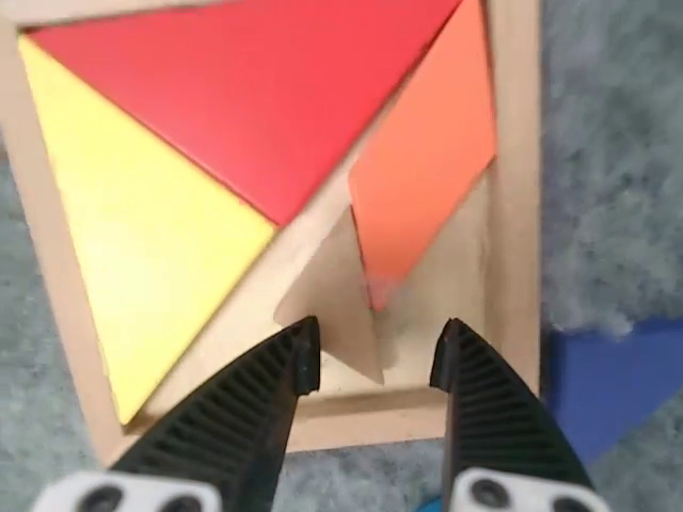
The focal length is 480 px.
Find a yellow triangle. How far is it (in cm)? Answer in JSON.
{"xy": [129, 236], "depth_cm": 12.5}
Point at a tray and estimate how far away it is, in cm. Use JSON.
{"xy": [512, 213], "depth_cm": 12.0}
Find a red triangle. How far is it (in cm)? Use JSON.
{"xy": [247, 86], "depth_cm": 11.5}
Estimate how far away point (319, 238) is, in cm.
12.8
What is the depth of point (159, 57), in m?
0.114
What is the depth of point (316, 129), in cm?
11.6
